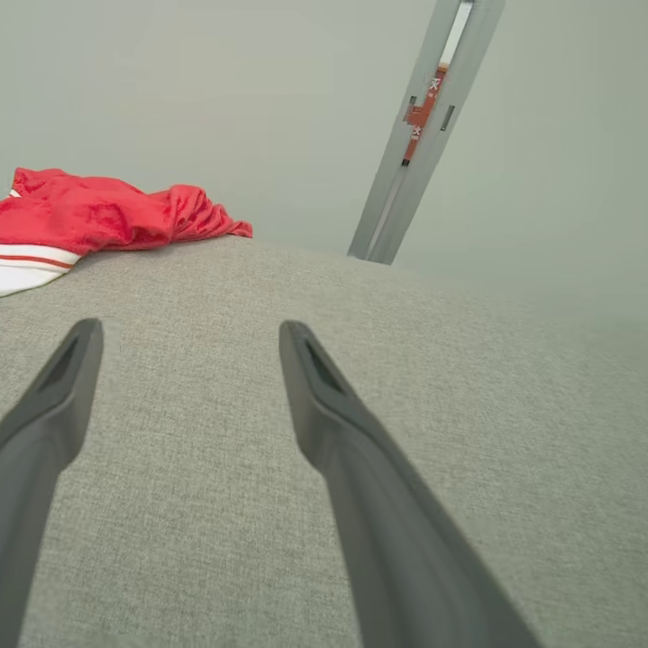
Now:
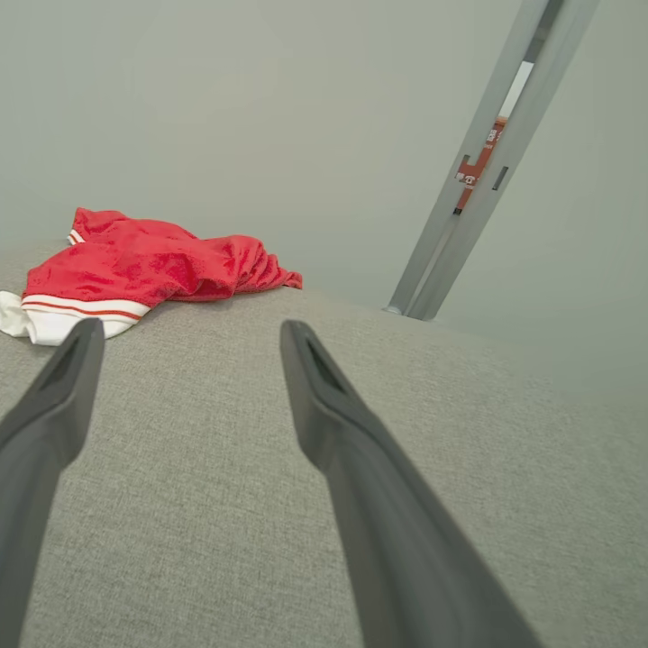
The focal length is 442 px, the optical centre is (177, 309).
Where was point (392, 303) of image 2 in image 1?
[352, 249]
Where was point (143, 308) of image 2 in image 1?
[72, 256]
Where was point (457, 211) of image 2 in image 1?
[405, 162]
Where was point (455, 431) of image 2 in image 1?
[383, 354]
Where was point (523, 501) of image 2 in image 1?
[444, 413]
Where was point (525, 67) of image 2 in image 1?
[464, 8]
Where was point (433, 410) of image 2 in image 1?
[363, 336]
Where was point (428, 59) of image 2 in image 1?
[368, 0]
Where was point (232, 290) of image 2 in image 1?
[169, 237]
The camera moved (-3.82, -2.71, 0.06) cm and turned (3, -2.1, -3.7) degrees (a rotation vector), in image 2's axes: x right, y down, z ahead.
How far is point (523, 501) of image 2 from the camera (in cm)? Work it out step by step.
Same point in image 1: (444, 413)
Lens distortion: too large to triangulate
Depth ≈ 25.6 cm
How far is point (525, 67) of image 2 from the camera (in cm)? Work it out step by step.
Same point in image 1: (464, 8)
Lens distortion: too large to triangulate
Depth ≈ 57.3 cm
